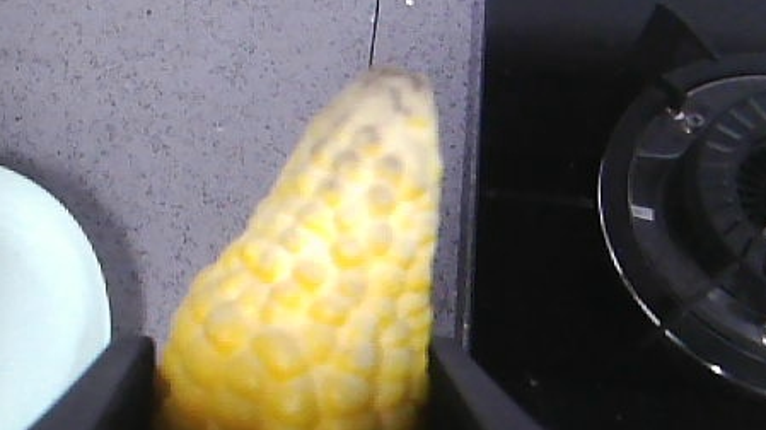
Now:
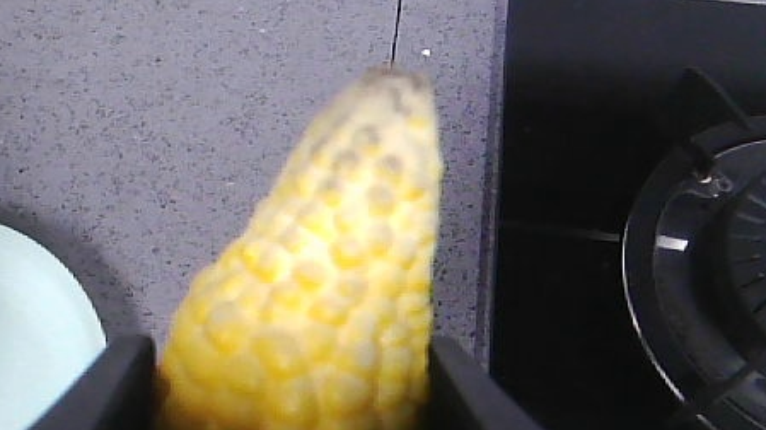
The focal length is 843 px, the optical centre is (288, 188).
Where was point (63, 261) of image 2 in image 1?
[62, 203]
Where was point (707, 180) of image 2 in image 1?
[679, 116]
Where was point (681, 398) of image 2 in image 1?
[654, 319]
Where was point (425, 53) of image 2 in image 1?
[408, 3]
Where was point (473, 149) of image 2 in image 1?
[455, 92]
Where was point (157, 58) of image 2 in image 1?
[148, 11]
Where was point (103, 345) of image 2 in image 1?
[99, 277]
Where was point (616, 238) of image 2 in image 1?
[593, 173]
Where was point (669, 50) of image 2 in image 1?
out of view
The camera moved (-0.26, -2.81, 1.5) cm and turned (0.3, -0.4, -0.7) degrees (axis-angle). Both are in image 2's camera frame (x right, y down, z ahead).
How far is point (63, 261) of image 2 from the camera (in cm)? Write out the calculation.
Same point in image 1: (62, 203)
Lens distortion: small
With the camera's turn undone = (62, 203) rotated by (-0.3, 0.4, 0.7) degrees = (68, 205)
Disparity in y = 205 - 261 = -56 px
Pixels from centre = 205 - 188 = 17 px
Depth = (focal length × move down - pixels from centre × move ahead) / disparity = (843 × (-2.81) - 17 × 1.5) / (-56) = (-2368.83 - 25.5) / (-56) = -2394.33 / (-56) = 42.8 cm
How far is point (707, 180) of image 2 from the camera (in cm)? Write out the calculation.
Same point in image 1: (679, 116)
Lens distortion: small
With the camera's turn undone = (679, 116) rotated by (-0.3, 0.4, 0.7) degrees = (687, 125)
Disparity in y = 125 - 180 = -55 px
Pixels from centre = 125 - 188 = -63 px
Depth = (focal length × move down - pixels from centre × move ahead) / disparity = (843 × (-2.81) - (-63) × 1.5) / (-55) = (-2368.83 - (-94.5)) / (-55) = -2274.33 / (-55) = 41.4 cm
